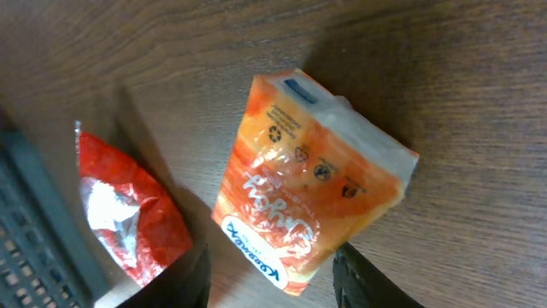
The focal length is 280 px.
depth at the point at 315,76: 0.10 m
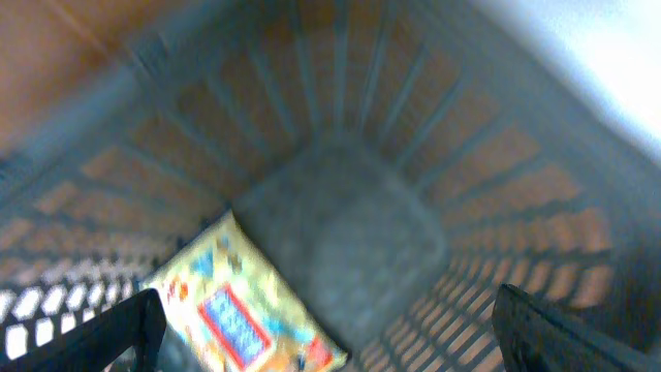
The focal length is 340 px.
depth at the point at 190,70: 0.21 m
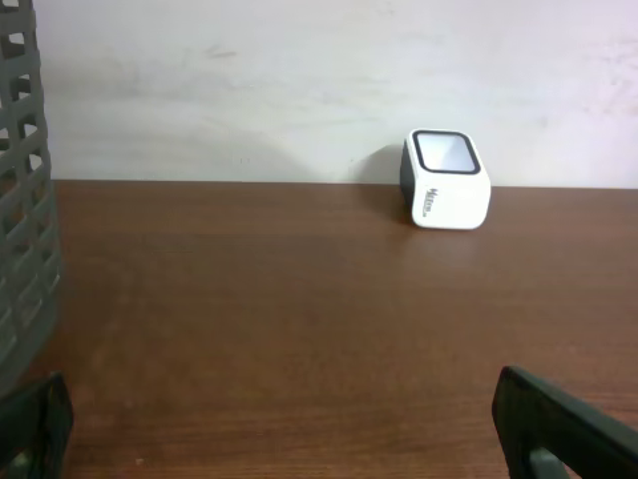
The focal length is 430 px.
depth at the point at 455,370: 0.34 m
